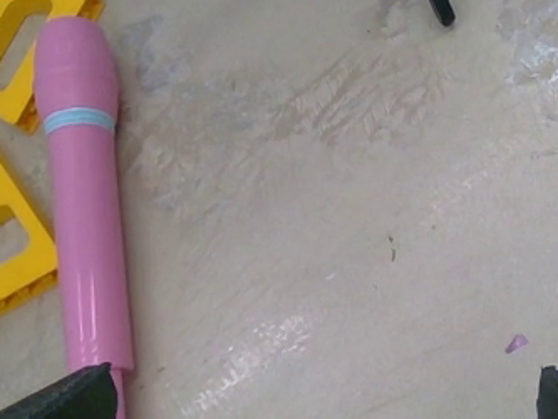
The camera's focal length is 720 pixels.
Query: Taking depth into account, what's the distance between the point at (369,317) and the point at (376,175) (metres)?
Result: Around 0.074 meters.
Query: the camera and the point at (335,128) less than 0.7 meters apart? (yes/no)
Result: Yes.
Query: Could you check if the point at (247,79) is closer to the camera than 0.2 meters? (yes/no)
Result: No.
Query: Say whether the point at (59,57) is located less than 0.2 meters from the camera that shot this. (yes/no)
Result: No.
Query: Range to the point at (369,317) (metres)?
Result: Around 0.342 meters.
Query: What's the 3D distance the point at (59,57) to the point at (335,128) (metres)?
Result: Around 0.155 meters.
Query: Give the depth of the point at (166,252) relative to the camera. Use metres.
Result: Around 0.396 meters.
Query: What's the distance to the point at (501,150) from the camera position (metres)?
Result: Around 0.347 meters.
